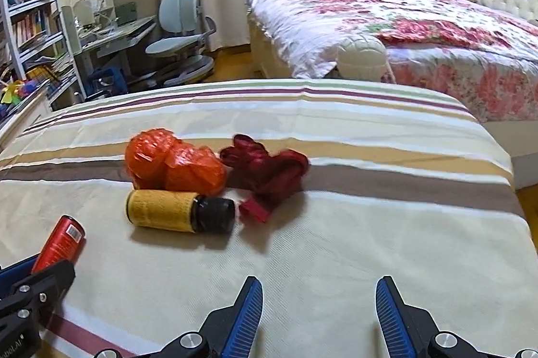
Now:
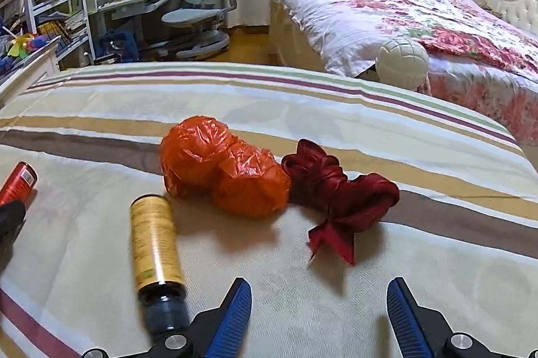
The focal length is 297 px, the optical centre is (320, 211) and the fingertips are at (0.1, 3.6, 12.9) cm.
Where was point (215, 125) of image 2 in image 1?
[162, 133]
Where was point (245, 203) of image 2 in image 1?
[187, 188]
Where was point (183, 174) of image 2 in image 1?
[141, 173]
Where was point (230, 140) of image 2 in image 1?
[173, 142]
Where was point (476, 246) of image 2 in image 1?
[403, 202]
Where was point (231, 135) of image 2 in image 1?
[175, 138]
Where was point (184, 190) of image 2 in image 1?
[145, 187]
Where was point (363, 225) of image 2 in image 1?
[278, 191]
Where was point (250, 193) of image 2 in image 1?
[189, 179]
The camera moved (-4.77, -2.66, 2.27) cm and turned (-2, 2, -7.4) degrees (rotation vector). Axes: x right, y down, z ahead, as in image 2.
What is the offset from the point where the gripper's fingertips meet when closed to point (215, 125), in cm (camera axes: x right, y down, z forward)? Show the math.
Same point in image 1: (162, 133)
Lens distortion: too large to triangulate
Depth by eye ~ 14.4 cm
Right of the camera ~ -5.5 cm
Down from the camera ~ -4.5 cm
Offset = (right, down, depth) - fingertips = (-5.5, -4.5, 14.4) - (0.1, 3.6, 12.9) = (-5.6, -8.1, 1.5) cm
Between the fingers? no
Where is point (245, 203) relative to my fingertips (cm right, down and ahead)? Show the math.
Same point in image 1: (187, 188)
Lens distortion: too large to triangulate
Depth by eye ~ 14.1 cm
Right of the camera = (x - centre x) * depth / focal length = (245 - 320) * 14.1 / 297 = -3.6 cm
Down from the camera = (y - centre y) * depth / focal length = (203 - 211) * 14.1 / 297 = -0.4 cm
Offset = (right, down, depth) - fingertips = (-3.6, -0.4, 14.1) - (0.1, 3.6, 12.9) = (-3.7, -4.0, 1.2) cm
Between the fingers? no
